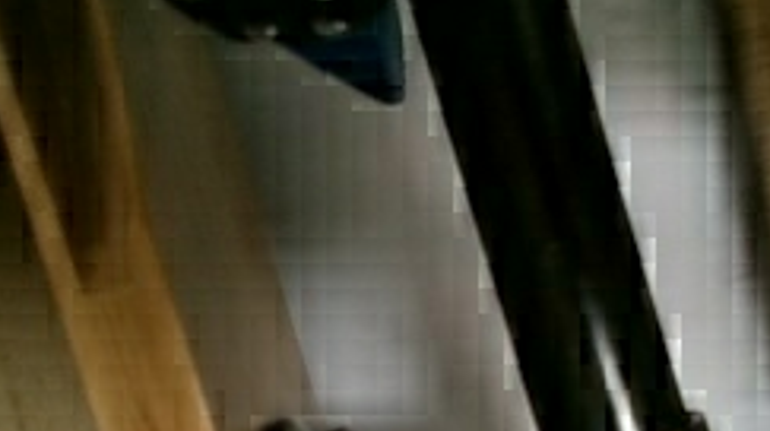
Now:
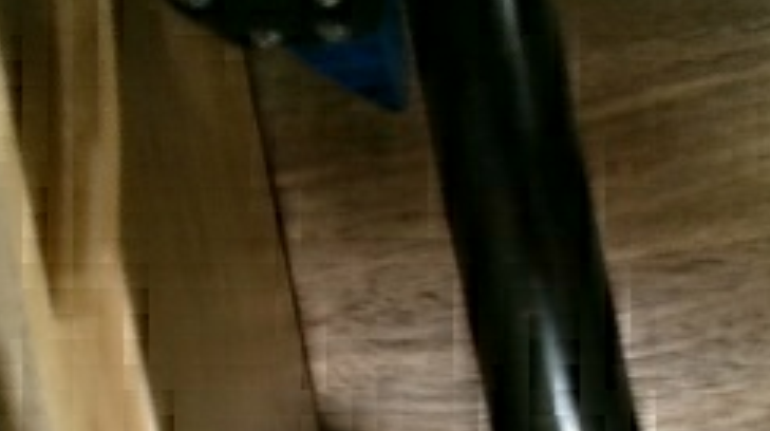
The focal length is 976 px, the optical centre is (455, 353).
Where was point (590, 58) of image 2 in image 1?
out of view
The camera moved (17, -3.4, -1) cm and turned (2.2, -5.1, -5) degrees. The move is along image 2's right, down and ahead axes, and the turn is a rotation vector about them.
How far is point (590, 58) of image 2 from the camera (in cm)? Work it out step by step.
Same point in image 1: out of view, so can't triangulate
Estimated depth ≈ 20.5 cm
